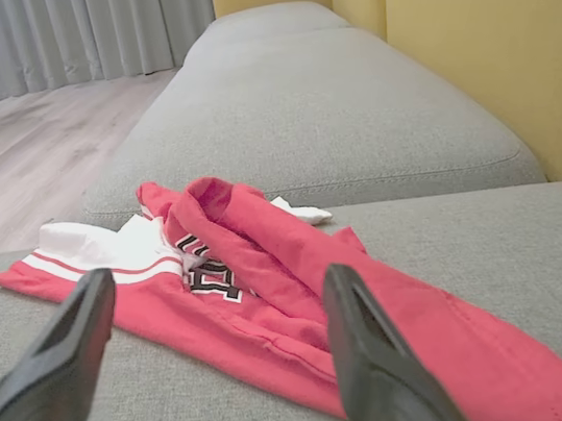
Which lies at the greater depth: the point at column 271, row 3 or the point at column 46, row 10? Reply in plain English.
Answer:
Of the point at column 271, row 3 and the point at column 46, row 10, the camera is farther from the point at column 46, row 10.
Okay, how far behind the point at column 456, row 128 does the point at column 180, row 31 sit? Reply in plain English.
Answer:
Relative to the camera, the point at column 180, row 31 is deeper than the point at column 456, row 128 by 2.86 metres.
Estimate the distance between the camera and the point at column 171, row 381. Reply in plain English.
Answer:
The estimated depth of the point at column 171, row 381 from the camera is 0.24 metres.
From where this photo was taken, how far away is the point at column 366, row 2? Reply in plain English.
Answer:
The z-distance from the camera to the point at column 366, row 2 is 1.62 metres.
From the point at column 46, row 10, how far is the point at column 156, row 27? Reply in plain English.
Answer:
The direct distance between the point at column 46, row 10 and the point at column 156, row 27 works out to 0.78 metres.
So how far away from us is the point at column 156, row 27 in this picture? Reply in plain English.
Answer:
The camera sees the point at column 156, row 27 at a depth of 3.47 metres.
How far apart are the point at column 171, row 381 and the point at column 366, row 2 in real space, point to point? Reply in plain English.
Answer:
The estimated distance from the point at column 366, row 2 to the point at column 171, row 381 is 1.57 metres.
